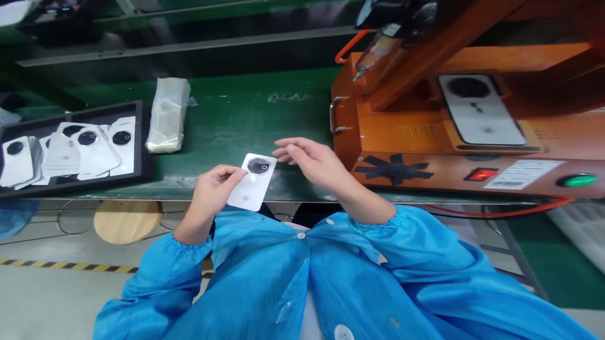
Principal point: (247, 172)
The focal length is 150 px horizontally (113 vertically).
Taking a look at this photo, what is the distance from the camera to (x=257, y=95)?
42.8 cm

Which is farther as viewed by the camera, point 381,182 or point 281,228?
point 281,228

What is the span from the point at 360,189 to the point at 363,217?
6.0 centimetres

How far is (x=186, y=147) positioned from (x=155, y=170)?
11.0 cm

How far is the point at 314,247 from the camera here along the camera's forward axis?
11.41 inches

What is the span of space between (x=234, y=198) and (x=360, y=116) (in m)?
0.309

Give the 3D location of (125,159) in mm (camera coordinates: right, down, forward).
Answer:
(-297, -41, 369)

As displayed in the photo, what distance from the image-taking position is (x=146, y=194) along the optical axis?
0.363 meters

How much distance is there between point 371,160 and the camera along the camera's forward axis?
0.249 meters

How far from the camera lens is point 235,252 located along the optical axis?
0.368 metres

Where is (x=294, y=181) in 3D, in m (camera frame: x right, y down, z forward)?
(0.109, 0.030, 0.351)

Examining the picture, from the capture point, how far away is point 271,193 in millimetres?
340

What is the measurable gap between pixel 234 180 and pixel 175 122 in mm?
257

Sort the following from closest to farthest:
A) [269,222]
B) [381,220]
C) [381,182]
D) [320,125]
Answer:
[381,220], [381,182], [320,125], [269,222]

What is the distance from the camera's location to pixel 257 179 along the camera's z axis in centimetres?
34.4

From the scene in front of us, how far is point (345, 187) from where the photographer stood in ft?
0.698

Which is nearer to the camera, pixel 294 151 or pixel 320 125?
pixel 294 151

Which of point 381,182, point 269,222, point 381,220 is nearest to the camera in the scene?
point 381,220

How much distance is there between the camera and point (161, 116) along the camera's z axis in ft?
1.217

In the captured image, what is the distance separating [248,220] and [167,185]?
25.9 centimetres

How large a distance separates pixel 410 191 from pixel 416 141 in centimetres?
16.3

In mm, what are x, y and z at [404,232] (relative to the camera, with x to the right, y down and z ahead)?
(211, 108, 203)

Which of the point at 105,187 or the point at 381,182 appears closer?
the point at 381,182
